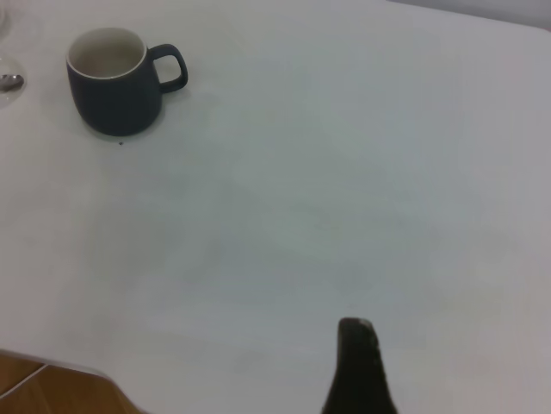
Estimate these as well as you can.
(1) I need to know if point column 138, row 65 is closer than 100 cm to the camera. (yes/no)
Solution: Yes.
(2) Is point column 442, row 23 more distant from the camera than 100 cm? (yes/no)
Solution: No.
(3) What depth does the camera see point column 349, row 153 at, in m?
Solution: 0.592 m.
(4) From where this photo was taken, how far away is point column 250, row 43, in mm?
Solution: 678 mm.
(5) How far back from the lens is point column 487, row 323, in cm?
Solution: 49.3 cm.
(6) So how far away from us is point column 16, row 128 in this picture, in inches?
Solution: 23.3 in.
